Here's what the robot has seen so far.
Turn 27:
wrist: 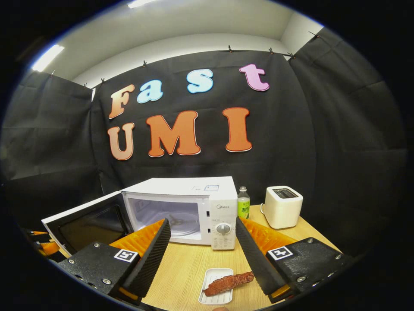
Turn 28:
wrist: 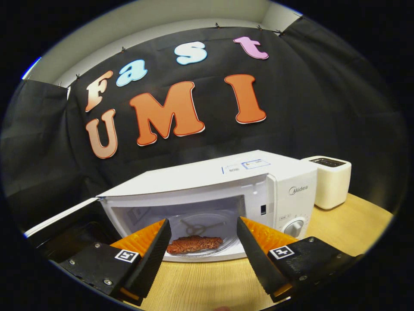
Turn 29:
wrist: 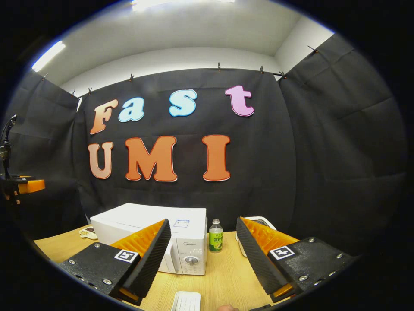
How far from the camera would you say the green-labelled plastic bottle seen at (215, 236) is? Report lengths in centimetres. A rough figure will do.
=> 51
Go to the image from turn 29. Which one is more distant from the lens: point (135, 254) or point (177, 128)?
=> point (177, 128)
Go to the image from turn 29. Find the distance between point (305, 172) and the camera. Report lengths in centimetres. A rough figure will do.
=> 74
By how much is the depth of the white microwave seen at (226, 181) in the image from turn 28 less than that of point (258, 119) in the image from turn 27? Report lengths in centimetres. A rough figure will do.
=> 61
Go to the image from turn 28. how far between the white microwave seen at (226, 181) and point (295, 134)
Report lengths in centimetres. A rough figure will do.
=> 64
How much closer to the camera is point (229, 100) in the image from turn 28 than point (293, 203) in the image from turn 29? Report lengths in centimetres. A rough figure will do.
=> 15
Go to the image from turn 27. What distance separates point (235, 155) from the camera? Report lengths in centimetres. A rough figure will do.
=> 83
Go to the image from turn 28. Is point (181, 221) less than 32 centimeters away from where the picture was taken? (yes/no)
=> no
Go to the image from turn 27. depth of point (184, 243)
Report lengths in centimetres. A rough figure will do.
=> 44
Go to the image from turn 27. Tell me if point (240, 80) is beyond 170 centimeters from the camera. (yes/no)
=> no
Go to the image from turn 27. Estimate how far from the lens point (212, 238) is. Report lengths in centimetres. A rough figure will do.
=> 37
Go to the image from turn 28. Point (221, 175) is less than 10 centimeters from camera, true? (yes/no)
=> no
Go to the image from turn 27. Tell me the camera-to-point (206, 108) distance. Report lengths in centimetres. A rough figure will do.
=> 85
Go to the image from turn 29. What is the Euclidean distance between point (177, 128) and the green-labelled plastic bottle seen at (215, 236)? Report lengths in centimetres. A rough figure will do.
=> 72
